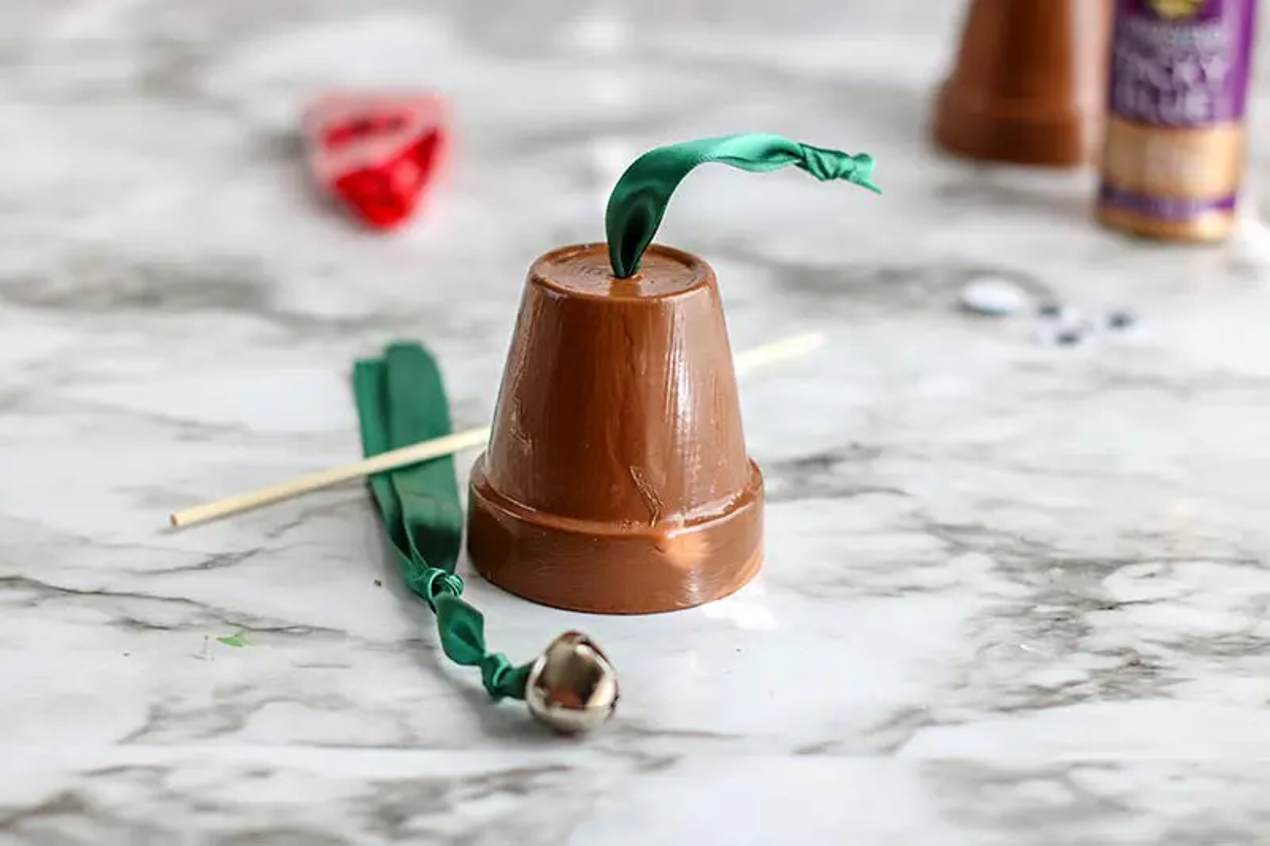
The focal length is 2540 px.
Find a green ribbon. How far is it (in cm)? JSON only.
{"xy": [426, 502], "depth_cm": 54.9}
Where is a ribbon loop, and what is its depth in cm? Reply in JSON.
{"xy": [681, 159], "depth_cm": 49.1}
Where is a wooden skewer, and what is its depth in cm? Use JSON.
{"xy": [431, 451], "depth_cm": 57.1}
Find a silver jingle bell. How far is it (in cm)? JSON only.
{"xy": [572, 686], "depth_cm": 47.2}
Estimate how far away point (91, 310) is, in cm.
68.0
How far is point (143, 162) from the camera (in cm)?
80.8
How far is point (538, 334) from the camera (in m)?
0.512
